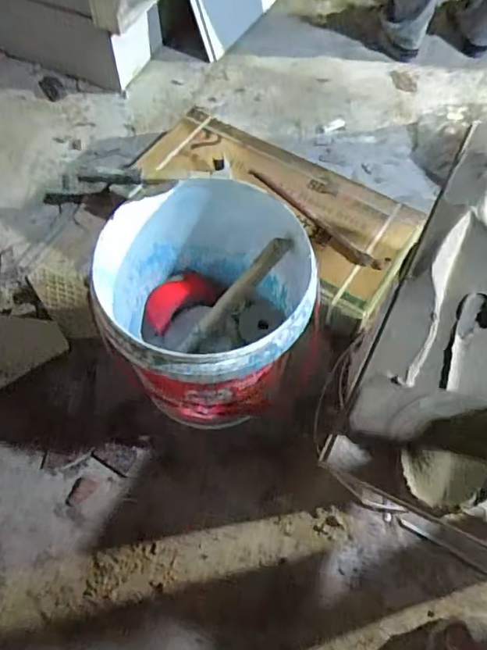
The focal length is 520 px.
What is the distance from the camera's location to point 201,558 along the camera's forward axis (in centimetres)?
87.9

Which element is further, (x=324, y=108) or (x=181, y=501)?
(x=324, y=108)

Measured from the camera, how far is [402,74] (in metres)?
1.42

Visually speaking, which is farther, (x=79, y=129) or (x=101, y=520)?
(x=79, y=129)

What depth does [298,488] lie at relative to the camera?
933 millimetres

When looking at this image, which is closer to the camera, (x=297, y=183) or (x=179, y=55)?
(x=297, y=183)

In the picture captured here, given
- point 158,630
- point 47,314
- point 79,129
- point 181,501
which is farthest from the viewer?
point 79,129

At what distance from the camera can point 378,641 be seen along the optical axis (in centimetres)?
81.9

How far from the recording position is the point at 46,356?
1.00m

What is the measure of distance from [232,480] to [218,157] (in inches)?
27.47

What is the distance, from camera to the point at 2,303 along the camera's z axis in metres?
1.07

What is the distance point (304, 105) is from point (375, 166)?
26.2 cm

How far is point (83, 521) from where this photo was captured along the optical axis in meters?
0.90

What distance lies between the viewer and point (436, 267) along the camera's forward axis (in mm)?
674

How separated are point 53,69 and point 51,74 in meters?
0.01

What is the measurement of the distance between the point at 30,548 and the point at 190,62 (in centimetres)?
121.5

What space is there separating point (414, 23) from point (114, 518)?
1.44m

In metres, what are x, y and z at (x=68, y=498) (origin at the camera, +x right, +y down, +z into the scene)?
(-0.311, 0.308, 0.915)

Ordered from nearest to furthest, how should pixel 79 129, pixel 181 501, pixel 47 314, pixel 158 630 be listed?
pixel 158 630
pixel 181 501
pixel 47 314
pixel 79 129

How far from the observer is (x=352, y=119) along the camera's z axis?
136.4 cm

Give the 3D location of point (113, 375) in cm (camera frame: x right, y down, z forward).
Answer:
(-25.1, 9.7, 99.4)

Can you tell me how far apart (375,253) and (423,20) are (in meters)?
0.81

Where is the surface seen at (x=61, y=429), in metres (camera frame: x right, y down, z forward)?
(-0.341, 0.195, 0.964)
